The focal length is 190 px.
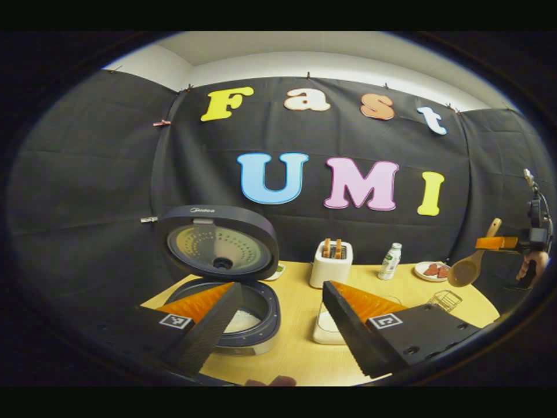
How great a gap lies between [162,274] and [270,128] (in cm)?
120.0

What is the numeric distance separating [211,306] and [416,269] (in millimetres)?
923

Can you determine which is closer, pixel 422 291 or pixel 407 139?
pixel 422 291

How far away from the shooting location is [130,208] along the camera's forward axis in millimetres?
765

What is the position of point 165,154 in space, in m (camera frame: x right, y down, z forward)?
(-0.665, -0.368, 0.899)

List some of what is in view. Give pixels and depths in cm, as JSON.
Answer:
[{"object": "toaster", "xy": [331, 264], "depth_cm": 58.1}, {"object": "rice cooker", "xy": [240, 317], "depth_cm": 41.4}]

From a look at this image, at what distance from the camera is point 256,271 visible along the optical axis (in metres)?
0.389

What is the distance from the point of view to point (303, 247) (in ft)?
2.980

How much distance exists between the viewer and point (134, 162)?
2.438 feet

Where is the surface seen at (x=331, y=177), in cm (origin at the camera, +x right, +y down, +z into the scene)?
(25.0, -17.0, 83.5)

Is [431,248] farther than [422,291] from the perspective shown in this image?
Yes

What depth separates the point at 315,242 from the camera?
895 millimetres

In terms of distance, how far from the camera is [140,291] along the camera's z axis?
78.3 centimetres

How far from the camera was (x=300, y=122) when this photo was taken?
813mm

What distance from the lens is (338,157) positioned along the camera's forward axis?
0.815m

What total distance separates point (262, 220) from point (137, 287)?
1.072 m

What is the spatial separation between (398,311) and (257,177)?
86.1 centimetres
